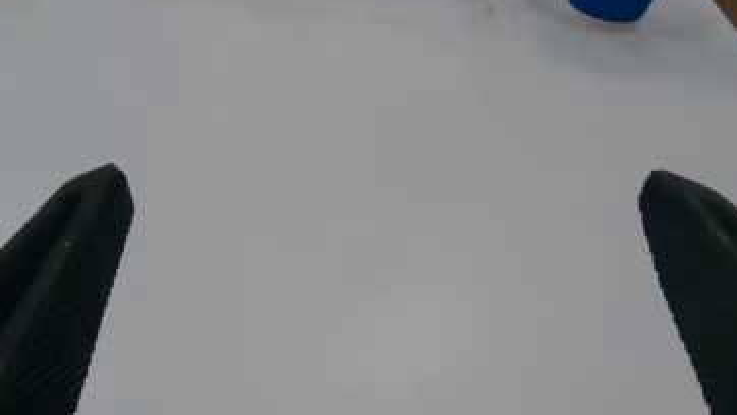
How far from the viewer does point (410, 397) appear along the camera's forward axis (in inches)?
10.17

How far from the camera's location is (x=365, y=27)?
0.468m

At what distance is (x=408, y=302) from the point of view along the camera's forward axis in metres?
0.293

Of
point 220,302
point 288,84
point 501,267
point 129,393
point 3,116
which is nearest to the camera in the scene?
point 129,393

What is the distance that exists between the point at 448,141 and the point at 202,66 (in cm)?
16.0

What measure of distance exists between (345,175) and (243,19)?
0.573 feet

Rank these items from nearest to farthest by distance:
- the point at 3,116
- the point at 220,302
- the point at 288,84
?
the point at 220,302 → the point at 3,116 → the point at 288,84

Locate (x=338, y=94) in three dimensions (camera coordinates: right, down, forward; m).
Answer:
(-0.018, -0.069, 0.405)

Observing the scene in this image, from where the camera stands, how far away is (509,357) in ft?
0.914

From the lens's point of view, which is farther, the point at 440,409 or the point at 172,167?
the point at 172,167

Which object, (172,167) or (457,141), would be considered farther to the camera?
(457,141)

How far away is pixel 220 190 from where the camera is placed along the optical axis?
329mm

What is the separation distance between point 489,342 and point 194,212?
0.150 m

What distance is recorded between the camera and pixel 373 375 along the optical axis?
0.263m

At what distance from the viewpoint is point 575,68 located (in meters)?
0.461

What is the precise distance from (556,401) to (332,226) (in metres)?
0.127

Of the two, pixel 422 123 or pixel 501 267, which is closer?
pixel 501 267

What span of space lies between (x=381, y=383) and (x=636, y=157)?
8.80 inches

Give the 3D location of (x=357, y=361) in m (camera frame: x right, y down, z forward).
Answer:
(-0.005, 0.062, 0.267)

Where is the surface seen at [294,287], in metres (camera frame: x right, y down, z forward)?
(-0.033, 0.035, 0.290)

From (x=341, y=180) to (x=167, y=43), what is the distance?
16.5 cm

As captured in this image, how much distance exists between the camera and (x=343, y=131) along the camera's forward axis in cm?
37.7

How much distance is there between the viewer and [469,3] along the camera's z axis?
51.6 centimetres
